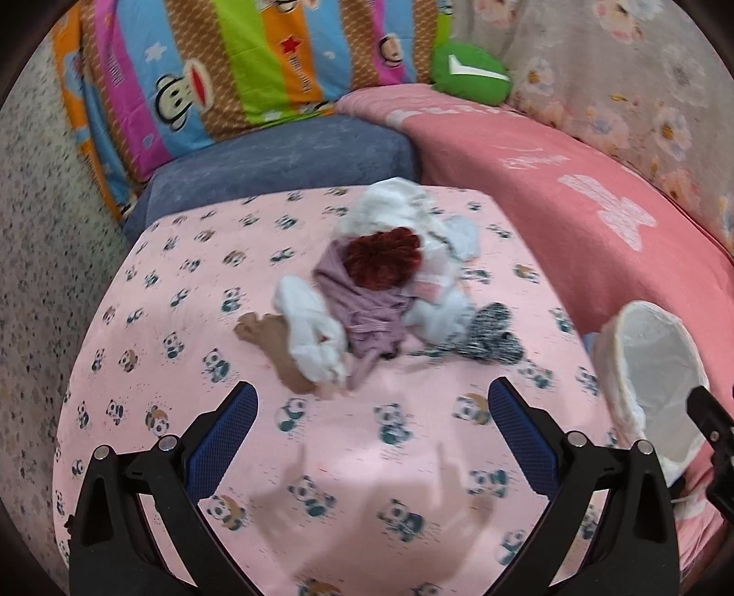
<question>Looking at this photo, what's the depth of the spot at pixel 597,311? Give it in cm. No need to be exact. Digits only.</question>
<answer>37</answer>
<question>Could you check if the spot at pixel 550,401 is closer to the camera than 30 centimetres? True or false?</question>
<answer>true</answer>
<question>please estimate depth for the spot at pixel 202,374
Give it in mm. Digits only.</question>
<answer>234</answer>
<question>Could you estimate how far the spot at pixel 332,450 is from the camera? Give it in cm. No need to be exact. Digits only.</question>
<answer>20</answer>
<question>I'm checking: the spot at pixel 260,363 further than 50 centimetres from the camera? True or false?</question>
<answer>false</answer>
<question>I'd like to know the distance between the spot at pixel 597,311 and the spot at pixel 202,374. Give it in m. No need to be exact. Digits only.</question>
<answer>0.58</answer>
